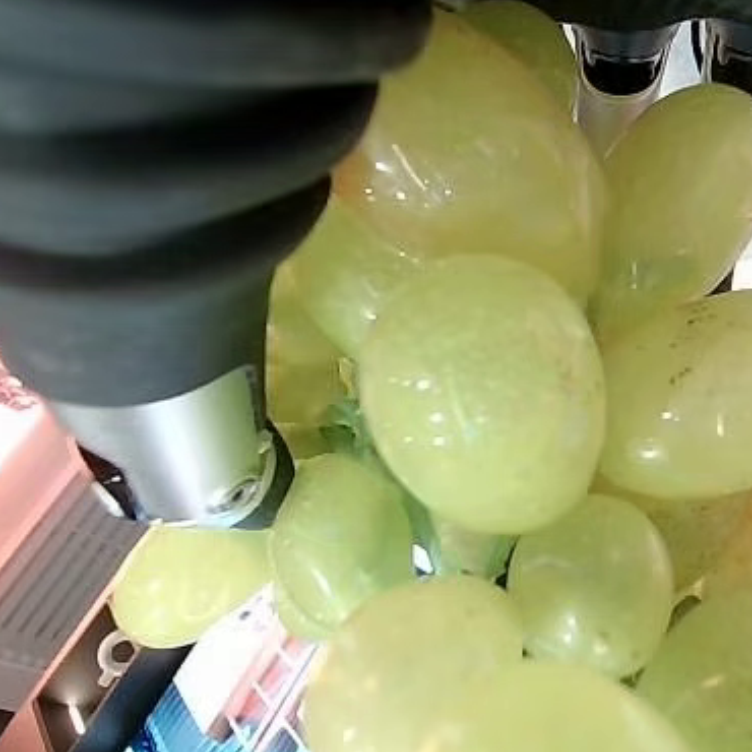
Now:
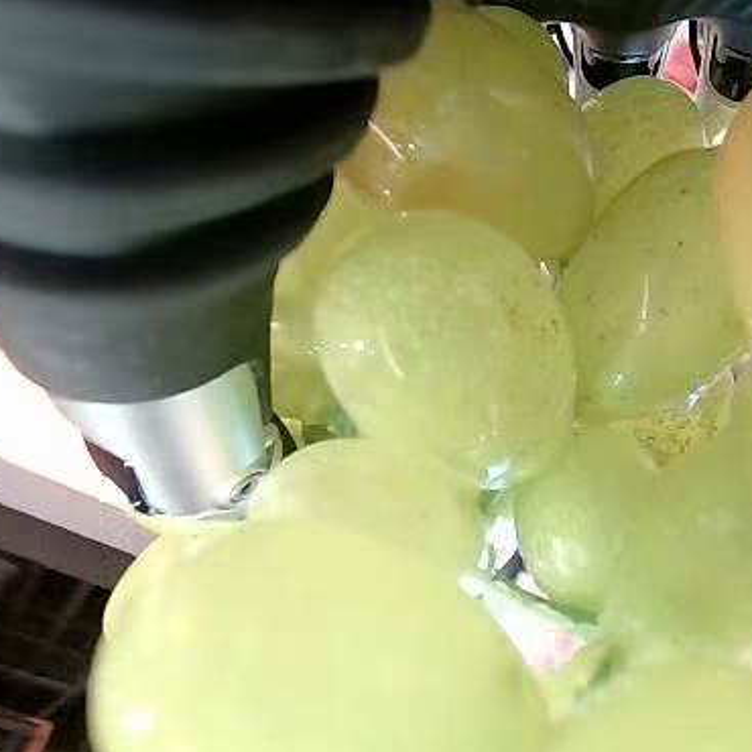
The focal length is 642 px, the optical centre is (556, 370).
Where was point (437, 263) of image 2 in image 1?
moved
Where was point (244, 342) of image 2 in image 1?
on the gripper
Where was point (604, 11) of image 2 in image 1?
on the gripper
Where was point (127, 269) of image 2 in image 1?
on the gripper
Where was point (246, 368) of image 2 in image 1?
on the gripper
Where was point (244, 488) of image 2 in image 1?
on the gripper
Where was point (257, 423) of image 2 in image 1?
on the gripper
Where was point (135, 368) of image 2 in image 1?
on the gripper
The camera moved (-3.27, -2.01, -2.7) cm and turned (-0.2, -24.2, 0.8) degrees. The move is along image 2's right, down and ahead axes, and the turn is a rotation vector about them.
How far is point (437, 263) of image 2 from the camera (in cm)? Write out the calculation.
Match in image 1: it moved, so can't triangulate
Estimated depth ≈ 6.2 cm
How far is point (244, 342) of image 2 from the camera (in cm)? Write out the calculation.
Match in image 1: it moves with the camera, so can't triangulate
Estimated depth ≈ 6.6 cm
